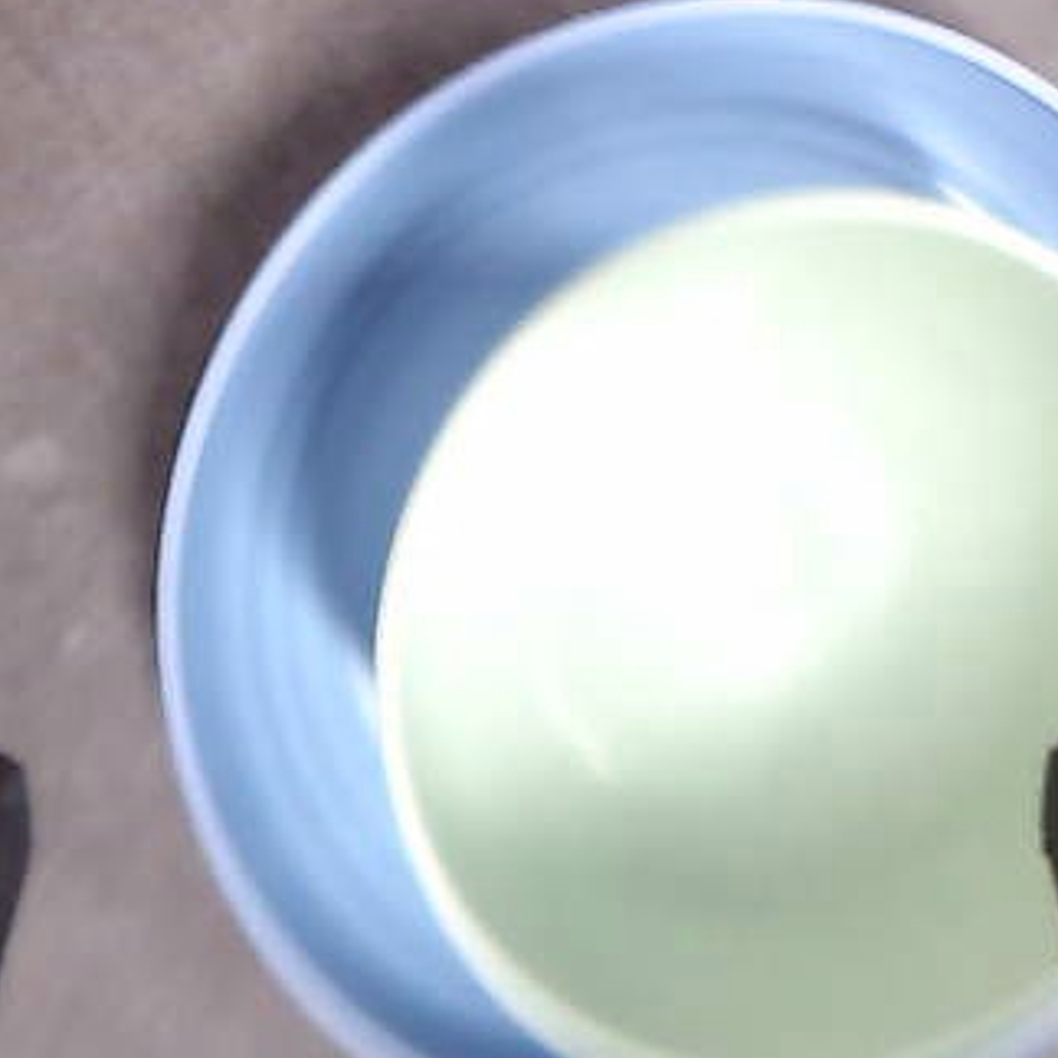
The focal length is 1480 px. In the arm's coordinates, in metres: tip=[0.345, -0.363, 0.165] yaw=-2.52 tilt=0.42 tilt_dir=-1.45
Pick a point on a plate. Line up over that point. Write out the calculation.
Plate: at (289, 594)
Going straight down, the gripper lands at: (415, 643)
Gap right in the picture ≈ -0.016 m
Gap up in the picture ≈ 0.004 m
Picture right, in the arm's axes = (cos(yaw), sin(yaw)) = (cos(-2.52), sin(-2.52)) = (-0.813, -0.582)
Picture up, in the arm's axes = (-sin(yaw), cos(yaw)) = (0.582, -0.813)
Move = gap right × picture right + gap up × picture up = -0.016 × (-0.813, -0.582) + 0.004 × (0.582, -0.813) = (0.015, 0.006) m
Target = tip + move = (0.345, -0.363) + (0.015, 0.006) = (0.360, -0.357) m
Length of the move = √(0.015² + 0.006²) = 0.016 m
Lined up to begin with (within 0.02 m)? 0.016 < 0.02, so yes
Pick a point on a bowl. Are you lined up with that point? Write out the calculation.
Bowl: at (813, 627)
Going straight down, the gripper lands at: (415, 643)
Gap right in the picture ≈ 0.081 m
Gap up in the picture ≈ -0.007 m
Picture right, in the arm's axes = (cos(yaw), sin(yaw)) = (cos(-2.52), sin(-2.52)) = (-0.813, -0.582)
Picture up, in the arm's axes = (-sin(yaw), cos(yaw)) = (0.582, -0.813)
Move = gap right × picture right + gap up × picture up = 0.081 × (-0.813, -0.582) + (-0.007) × (0.582, -0.813) = (-0.070, -0.041) m
Target = tip + move = (0.345, -0.363) + (-0.070, -0.041) = (0.275, -0.404) m
Length of the move = √((-0.070)² + (-0.041)²) = 0.081 m
Lined up (within 0.02 m)? 0.081 ≥ 0.02, so no
